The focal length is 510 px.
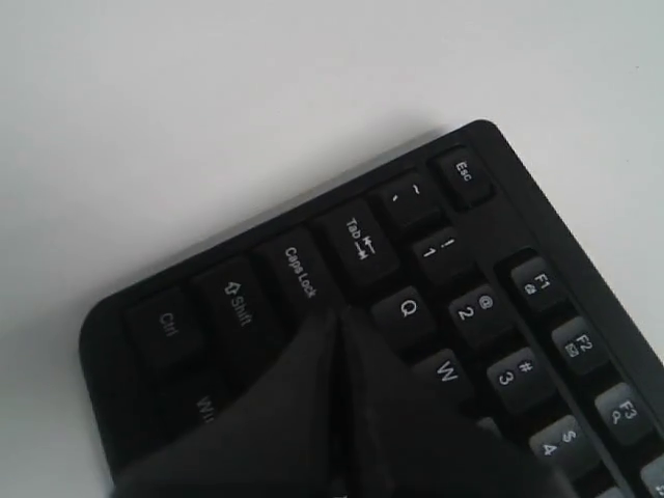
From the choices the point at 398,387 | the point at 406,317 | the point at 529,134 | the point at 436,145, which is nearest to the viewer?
the point at 398,387

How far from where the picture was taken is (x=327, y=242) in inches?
5.77

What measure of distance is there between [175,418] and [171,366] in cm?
1.3

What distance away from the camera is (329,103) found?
0.183 metres

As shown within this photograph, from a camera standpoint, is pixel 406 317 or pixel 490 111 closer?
pixel 406 317

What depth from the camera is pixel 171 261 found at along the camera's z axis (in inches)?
6.30

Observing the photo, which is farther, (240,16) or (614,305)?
(240,16)

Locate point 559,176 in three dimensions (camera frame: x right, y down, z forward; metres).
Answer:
(0.080, -0.018, 0.179)

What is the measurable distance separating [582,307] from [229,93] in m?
0.132

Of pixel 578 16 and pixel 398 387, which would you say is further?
pixel 578 16

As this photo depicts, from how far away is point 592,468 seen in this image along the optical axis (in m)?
0.128

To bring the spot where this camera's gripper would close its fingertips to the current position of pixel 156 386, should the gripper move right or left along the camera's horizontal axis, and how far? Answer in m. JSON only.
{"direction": "left", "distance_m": 0.047}

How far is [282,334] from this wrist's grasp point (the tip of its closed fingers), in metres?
0.023

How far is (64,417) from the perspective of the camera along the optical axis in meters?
0.143

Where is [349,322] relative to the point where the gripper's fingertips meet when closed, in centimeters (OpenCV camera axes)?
(0.2, -1.4, -1.4)

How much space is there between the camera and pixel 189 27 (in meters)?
0.188

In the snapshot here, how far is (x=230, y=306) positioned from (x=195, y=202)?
0.044 meters

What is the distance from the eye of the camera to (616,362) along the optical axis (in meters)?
0.138

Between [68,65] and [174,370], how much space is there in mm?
116

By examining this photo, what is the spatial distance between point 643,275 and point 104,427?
169mm

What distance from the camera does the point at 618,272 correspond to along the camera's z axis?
6.67 inches

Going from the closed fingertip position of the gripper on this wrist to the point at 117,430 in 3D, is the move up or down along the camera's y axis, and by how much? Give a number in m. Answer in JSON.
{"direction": "down", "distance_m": 0.018}

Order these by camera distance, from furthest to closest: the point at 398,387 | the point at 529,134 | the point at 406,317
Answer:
the point at 529,134 → the point at 406,317 → the point at 398,387

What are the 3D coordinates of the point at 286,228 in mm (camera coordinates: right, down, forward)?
(-13, 0, 149)

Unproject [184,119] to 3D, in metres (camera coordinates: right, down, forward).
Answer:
(-0.050, -0.038, 0.176)

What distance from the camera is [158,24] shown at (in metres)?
0.188

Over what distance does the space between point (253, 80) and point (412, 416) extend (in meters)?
0.143
